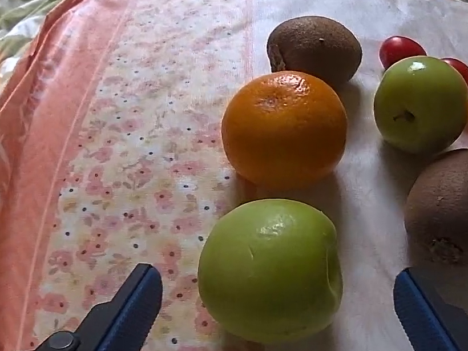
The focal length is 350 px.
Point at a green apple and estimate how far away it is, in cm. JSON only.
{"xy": [269, 270], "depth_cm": 10.3}
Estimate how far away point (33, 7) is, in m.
0.628
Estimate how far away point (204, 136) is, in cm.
19.1
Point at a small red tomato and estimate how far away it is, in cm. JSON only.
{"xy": [396, 48], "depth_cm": 21.5}
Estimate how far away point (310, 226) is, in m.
0.116
